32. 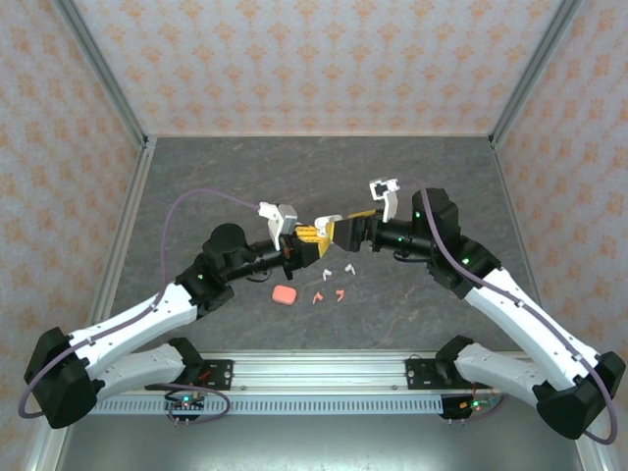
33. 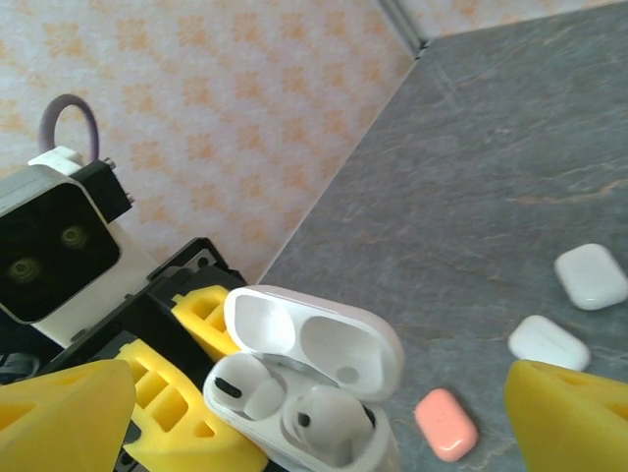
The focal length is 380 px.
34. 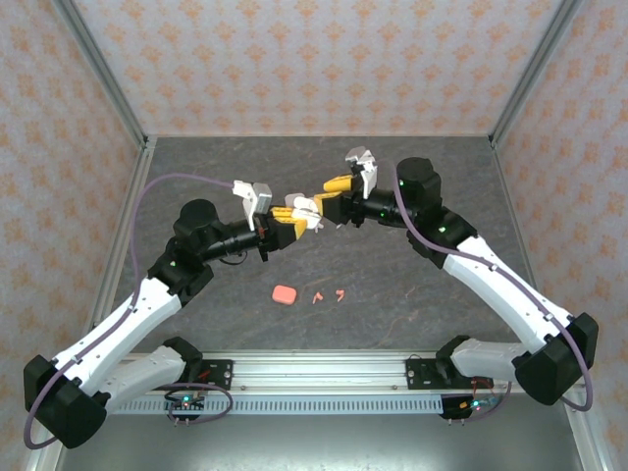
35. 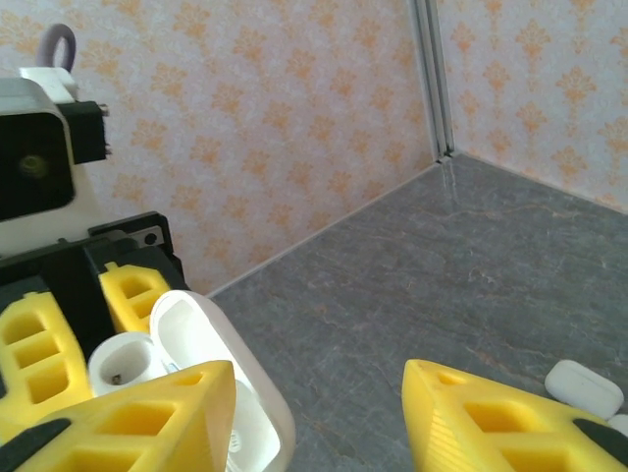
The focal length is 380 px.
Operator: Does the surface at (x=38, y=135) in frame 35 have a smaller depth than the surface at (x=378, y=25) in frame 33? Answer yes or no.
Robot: Yes.
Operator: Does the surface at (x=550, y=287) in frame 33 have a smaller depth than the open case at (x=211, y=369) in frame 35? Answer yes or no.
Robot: No.
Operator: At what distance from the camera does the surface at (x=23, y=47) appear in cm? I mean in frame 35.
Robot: 51.3
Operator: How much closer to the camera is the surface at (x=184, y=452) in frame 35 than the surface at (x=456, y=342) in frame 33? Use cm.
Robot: 34.6
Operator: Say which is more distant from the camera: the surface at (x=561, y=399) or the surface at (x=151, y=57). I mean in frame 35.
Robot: surface at (x=151, y=57)
